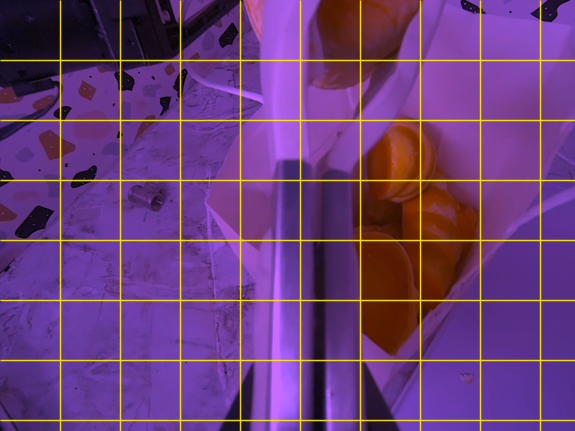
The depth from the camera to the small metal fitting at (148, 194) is 52.4cm.
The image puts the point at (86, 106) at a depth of 59.6cm.
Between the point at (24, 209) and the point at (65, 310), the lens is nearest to the point at (65, 310).
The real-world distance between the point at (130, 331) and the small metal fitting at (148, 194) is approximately 17.8cm.
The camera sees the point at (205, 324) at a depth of 43.5cm.
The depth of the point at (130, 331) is 45.3cm.
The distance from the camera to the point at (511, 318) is 35.6cm.
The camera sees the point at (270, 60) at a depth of 7.1cm.
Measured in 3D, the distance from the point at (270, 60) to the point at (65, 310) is 52.6cm.
